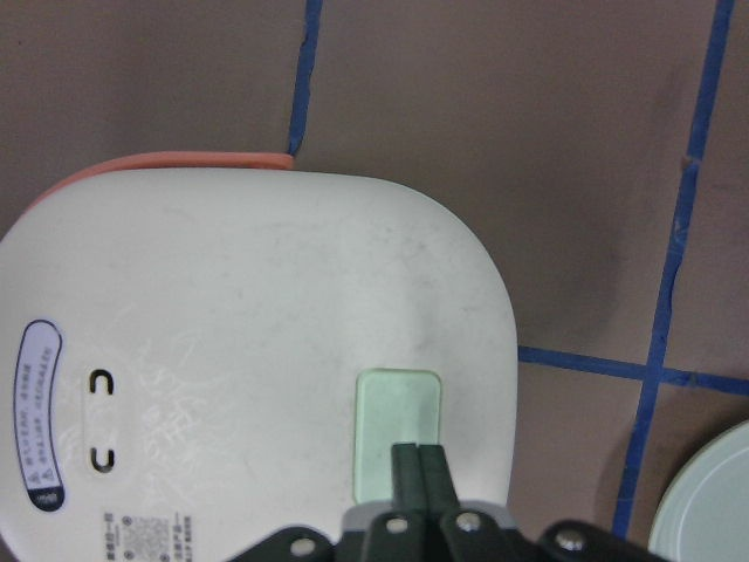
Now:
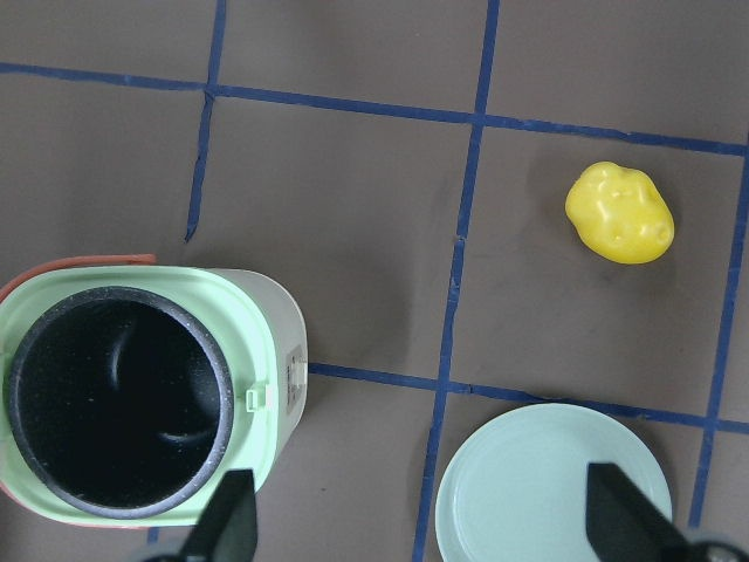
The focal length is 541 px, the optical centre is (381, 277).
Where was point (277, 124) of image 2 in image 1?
out of view
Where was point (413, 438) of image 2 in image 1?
[607, 445]
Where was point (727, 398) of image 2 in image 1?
out of view
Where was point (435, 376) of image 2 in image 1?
[644, 360]
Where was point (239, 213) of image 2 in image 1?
[365, 121]
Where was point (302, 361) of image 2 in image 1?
hidden
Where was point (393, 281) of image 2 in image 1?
[589, 223]
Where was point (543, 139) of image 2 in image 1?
out of view
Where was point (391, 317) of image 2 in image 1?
[583, 275]
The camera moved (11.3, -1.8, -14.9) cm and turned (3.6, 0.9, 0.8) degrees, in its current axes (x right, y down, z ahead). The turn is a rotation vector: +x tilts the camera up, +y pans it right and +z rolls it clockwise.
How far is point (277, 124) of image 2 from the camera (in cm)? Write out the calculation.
In image 1: out of view, so can't triangulate
Depth ≈ 49.2 cm
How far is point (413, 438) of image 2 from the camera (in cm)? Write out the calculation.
In image 1: (607, 445)
Lens distortion: small
With the camera's turn undone = (607, 445) rotated by (-3.6, -0.9, -0.8) degrees = (604, 479)
Disparity in x = 604 − 413 = 191 px
Pixels from centre = 604 − 381 = 223 px
Depth = (focal length × move right − pixels from centre × move ahead) ÷ disparity = (541 × 11.3 − 223 × (-14.9)) ÷ 191 = (6113.3 − (-3322.7)) ÷ 191 = 9436 ÷ 191 = 49.4 cm
